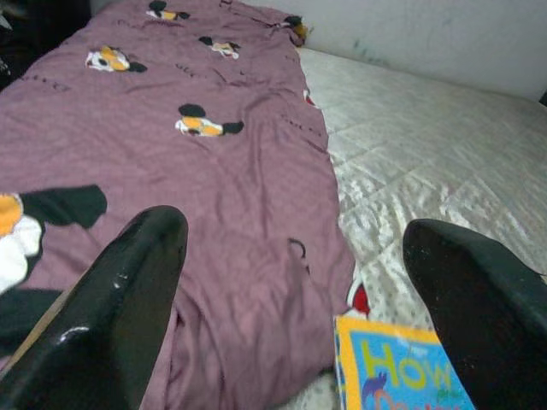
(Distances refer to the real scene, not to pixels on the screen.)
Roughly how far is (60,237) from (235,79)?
0.610 metres

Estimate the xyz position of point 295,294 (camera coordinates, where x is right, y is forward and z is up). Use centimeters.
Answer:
(2.0, 35.5, -9.1)

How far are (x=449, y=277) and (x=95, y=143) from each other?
59.4 cm

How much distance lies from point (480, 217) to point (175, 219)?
2.394 ft

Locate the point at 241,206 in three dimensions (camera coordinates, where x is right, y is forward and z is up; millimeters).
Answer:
(-50, 503, -2)

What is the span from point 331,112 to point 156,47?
0.486m

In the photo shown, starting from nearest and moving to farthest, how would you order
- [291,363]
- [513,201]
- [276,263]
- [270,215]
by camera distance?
1. [291,363]
2. [276,263]
3. [270,215]
4. [513,201]

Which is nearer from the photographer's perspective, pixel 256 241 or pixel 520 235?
pixel 256 241

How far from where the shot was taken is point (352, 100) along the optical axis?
1017mm

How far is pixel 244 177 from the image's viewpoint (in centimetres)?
56.2

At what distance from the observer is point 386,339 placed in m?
0.401

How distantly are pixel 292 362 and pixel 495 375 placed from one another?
0.284 metres

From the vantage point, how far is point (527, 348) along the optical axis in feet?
0.185

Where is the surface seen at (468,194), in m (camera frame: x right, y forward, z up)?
(0.415, 0.741, 0.023)

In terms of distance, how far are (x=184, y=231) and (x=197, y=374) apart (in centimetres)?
19.6

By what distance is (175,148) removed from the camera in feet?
1.946

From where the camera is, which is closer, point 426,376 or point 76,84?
point 426,376

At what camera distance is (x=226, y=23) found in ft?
3.737

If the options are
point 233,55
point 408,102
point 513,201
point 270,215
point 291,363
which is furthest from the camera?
point 408,102

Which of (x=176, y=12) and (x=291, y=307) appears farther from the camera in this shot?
(x=176, y=12)

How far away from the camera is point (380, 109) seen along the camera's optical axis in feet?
3.305

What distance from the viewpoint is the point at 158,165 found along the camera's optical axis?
0.546 metres

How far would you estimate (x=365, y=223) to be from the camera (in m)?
0.585
